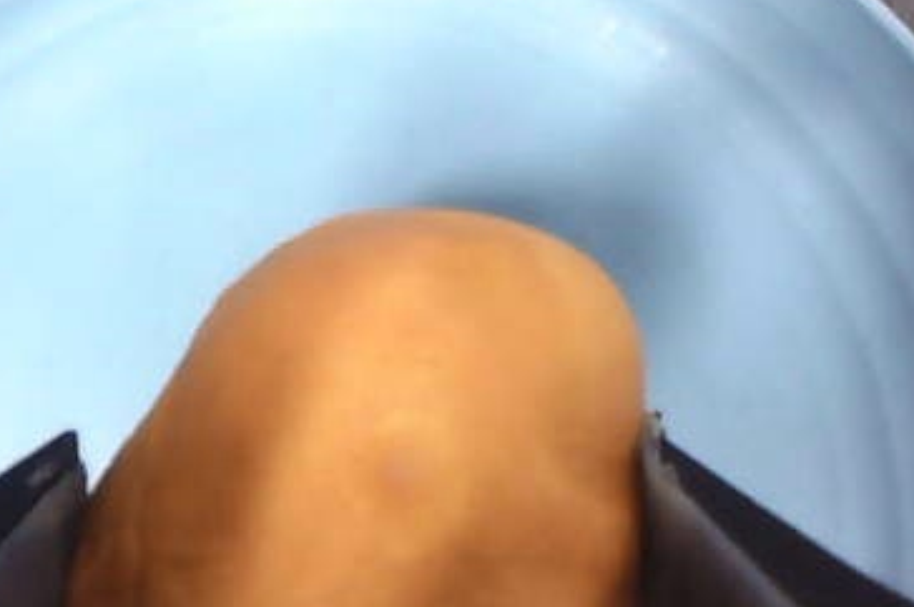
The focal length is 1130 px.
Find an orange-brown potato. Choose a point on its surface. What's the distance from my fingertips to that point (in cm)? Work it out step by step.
Where the fingertips would meet: at (353, 463), depth ≈ 13.4 cm
Orange-brown potato: at (365, 525), depth ≈ 10.6 cm
Ahead = object depth - fingertip depth = 10.6 - 13.4 = -2.8 cm
Right of the fingertips ≈ 0.1 cm
Down from the fingertips ≈ 0.0 cm
Total distance = √(ahead² + right² + down²) = √((-2.8)² + 0.1² + 0.0²) = 2.8 cm
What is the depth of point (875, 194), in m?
0.159
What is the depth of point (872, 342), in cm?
16.0
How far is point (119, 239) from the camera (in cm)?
17.1
